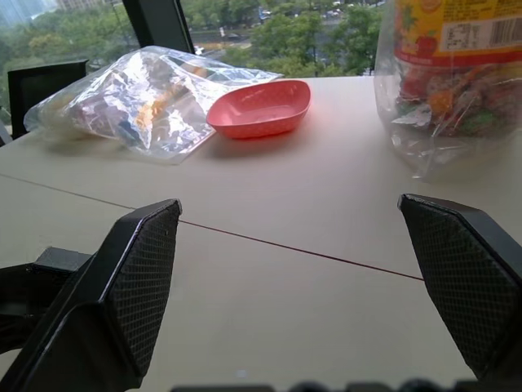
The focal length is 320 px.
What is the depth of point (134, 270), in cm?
6.6
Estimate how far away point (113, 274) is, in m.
0.061
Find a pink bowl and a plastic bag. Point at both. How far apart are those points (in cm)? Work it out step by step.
Pink bowl: at (262, 109), depth ≈ 52.2 cm
Plastic bag: at (147, 98), depth ≈ 54.5 cm
Difference in the image plane ≈ 19.6 cm
Depth difference = 54.5 − 52.2 = 2.3 cm
Distance = √(difference in the image plane² + depth difference²) = √(19.6² + 2.3²) = 19.7 cm
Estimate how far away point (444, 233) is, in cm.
7.8
